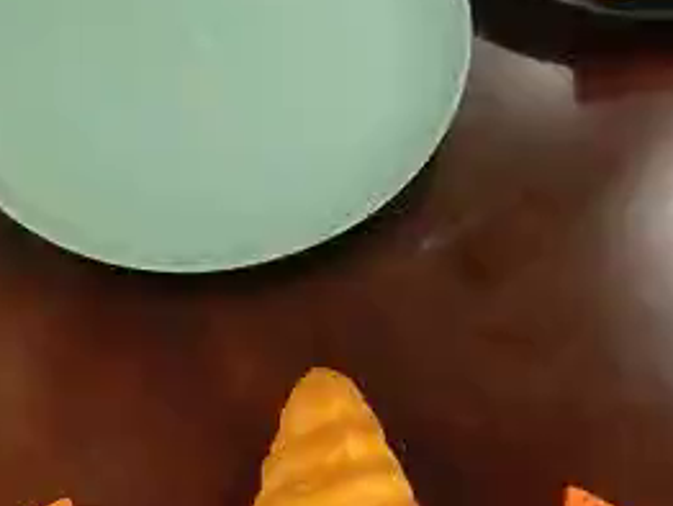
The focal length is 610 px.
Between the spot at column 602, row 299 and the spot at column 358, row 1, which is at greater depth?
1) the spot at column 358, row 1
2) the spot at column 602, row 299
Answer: 1)
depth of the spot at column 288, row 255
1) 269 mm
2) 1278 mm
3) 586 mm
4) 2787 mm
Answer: 1)
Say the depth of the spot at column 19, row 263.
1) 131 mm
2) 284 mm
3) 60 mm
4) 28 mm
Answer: 2)
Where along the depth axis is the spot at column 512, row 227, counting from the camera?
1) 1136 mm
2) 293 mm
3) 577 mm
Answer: 2)
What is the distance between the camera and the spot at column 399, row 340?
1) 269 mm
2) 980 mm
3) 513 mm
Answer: 1)
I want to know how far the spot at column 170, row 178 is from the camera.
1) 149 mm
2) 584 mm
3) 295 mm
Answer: 3)
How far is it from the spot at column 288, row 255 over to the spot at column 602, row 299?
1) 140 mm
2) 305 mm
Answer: 1)
